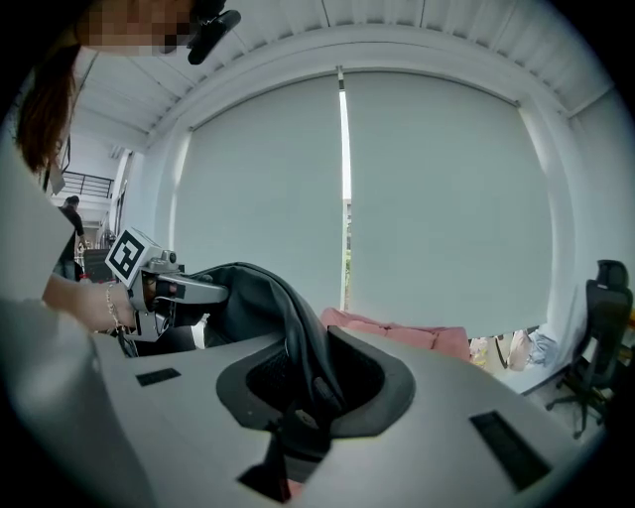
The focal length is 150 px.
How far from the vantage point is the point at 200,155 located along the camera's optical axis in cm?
109.1

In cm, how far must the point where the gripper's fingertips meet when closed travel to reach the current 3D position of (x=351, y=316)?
64.1

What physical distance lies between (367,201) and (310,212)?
1.052 feet

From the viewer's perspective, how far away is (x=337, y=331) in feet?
0.317

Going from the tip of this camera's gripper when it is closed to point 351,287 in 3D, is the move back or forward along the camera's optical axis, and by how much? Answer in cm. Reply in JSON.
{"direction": "forward", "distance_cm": 67.7}

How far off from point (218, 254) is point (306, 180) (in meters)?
0.834

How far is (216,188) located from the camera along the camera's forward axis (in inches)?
40.05

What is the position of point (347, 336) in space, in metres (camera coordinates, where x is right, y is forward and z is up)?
(0.019, 0.090, -0.055)

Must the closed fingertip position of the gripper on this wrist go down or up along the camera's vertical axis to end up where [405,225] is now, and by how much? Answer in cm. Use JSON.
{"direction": "up", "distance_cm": 19.3}

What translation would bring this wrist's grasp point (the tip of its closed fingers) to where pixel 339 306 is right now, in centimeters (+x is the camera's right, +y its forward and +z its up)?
(12.3, 69.5, -24.3)

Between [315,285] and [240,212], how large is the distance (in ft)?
2.313

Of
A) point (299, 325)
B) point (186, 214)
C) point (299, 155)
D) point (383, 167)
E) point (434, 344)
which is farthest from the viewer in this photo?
point (186, 214)

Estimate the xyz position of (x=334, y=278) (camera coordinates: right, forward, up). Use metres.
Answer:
(0.086, 0.805, -0.139)

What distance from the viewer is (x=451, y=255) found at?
0.645 meters

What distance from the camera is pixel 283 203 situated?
87.0cm

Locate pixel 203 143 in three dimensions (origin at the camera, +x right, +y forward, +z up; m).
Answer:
(-1.159, 1.088, 1.103)

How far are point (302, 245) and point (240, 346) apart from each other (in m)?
0.785

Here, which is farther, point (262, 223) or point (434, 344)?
point (262, 223)

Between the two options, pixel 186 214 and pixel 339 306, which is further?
pixel 186 214

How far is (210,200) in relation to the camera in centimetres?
103.6

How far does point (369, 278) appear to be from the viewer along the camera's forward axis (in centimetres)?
75.9

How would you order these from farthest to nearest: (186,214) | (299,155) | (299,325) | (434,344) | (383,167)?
(186,214), (299,155), (383,167), (434,344), (299,325)

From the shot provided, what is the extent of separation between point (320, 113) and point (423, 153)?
70.0cm

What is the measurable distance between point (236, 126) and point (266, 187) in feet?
2.521

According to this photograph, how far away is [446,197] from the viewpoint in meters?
0.641

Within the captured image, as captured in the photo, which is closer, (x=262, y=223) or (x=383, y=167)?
(x=383, y=167)

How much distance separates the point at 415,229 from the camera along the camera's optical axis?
0.694m
